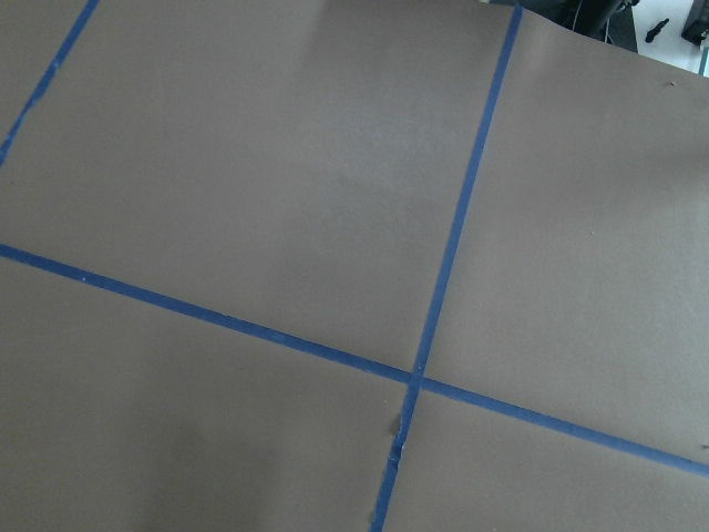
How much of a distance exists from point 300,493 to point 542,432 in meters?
0.204

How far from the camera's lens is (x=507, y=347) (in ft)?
1.458

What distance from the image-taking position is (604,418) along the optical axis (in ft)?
1.431

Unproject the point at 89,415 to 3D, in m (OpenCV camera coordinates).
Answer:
(-0.206, 0.117, 0.396)

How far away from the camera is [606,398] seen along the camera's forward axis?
44.1 cm

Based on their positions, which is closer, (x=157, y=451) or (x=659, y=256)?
(x=157, y=451)

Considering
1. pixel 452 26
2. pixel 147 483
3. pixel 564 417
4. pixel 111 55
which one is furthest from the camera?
pixel 452 26

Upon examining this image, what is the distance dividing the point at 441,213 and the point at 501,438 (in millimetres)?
201

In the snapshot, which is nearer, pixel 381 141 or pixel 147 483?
pixel 147 483

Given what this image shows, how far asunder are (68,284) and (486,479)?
377mm

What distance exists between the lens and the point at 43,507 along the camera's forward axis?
0.376 meters

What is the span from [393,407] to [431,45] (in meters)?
0.356

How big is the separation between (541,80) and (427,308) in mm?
271

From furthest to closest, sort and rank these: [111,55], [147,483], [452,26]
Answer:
1. [452,26]
2. [111,55]
3. [147,483]

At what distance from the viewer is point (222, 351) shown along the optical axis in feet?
1.375

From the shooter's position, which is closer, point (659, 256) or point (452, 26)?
point (659, 256)

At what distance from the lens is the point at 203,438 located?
400 millimetres

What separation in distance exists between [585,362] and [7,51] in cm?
59.6

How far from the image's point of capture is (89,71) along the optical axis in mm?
474

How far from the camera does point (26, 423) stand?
15.35 inches

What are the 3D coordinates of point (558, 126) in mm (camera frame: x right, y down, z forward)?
(202, -137, 510)

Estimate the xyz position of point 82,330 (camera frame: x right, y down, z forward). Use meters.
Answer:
(-0.220, 0.054, 0.412)

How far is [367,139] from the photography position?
48.5 cm
